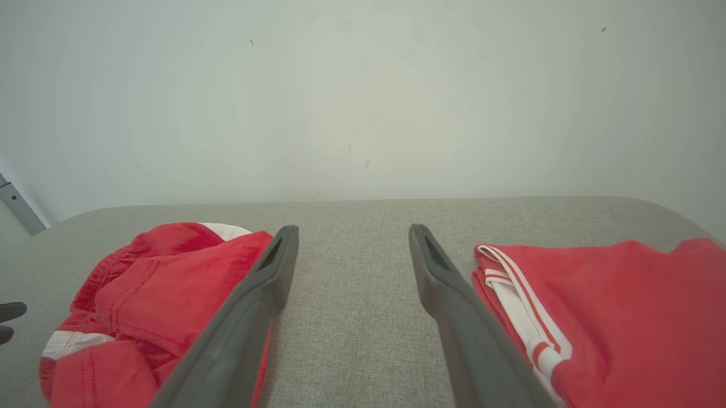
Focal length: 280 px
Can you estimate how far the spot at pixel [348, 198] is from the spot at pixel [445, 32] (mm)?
About 348 mm
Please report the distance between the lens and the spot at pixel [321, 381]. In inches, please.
About 7.3 in
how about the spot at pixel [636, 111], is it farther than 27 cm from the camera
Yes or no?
Yes
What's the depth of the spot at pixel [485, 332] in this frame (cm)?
About 6.4 cm
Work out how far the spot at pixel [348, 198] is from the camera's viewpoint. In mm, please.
About 605 mm
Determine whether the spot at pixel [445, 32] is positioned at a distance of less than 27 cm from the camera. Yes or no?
No
